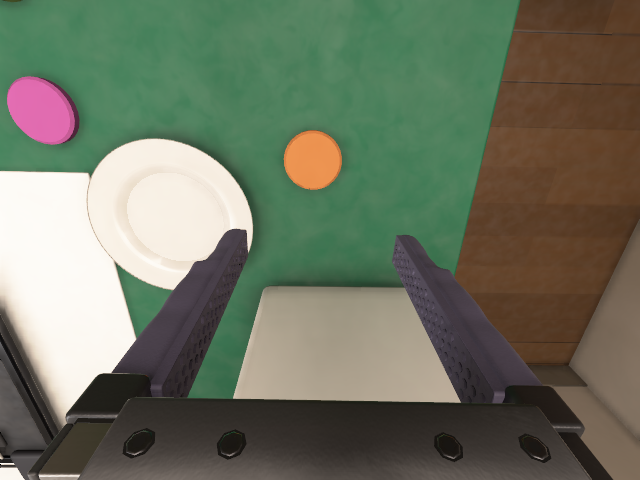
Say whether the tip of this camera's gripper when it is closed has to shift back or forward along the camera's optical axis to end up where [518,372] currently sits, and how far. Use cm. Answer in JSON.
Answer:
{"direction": "back", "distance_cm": 8.8}

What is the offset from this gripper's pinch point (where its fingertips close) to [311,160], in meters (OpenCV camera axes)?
(-0.011, -0.101, 0.203)

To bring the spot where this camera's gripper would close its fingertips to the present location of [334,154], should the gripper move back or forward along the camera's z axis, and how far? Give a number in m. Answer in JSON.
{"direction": "forward", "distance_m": 0.201}

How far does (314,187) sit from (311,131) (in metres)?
0.067

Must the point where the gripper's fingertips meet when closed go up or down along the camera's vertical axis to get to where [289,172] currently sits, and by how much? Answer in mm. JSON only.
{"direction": "up", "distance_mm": 87}

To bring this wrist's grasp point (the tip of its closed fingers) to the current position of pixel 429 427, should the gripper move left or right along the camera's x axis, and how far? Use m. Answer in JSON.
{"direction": "right", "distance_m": 0.019}

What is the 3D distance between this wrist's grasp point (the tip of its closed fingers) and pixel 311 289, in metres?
0.281

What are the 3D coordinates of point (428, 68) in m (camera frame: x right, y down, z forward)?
(0.123, -0.194, 0.343)

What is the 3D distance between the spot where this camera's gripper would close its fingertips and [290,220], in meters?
0.252

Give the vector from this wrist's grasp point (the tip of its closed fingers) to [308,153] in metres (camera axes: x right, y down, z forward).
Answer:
(-0.015, -0.108, 0.200)

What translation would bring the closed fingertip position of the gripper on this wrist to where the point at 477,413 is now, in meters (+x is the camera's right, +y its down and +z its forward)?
(0.029, 0.030, -0.110)

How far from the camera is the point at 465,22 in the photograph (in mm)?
325

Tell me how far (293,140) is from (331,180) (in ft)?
0.219

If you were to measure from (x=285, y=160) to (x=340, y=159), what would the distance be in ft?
0.222

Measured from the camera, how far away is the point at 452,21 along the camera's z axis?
32.5 centimetres

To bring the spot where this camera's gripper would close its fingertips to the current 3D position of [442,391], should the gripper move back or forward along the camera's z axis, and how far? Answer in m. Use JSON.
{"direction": "forward", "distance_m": 0.119}

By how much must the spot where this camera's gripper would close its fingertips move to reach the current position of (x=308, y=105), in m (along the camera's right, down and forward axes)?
(-0.014, -0.161, 0.188)

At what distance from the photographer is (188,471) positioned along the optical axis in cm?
4.7

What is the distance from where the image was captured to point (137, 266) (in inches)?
16.60

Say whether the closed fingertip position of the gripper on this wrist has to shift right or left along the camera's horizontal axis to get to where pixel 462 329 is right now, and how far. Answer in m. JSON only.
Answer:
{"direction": "right", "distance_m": 0.045}
